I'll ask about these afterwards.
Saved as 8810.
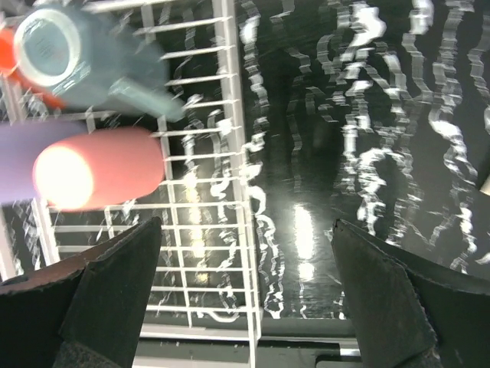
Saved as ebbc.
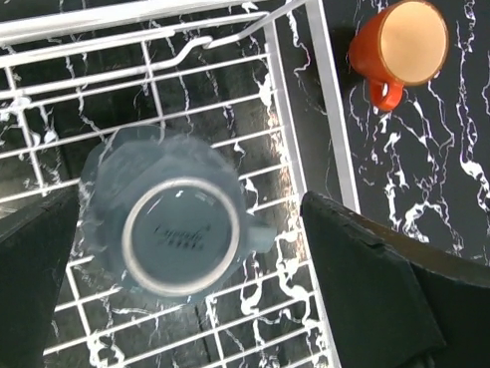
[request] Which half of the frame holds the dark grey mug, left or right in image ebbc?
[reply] left
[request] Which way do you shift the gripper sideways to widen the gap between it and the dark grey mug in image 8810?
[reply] right
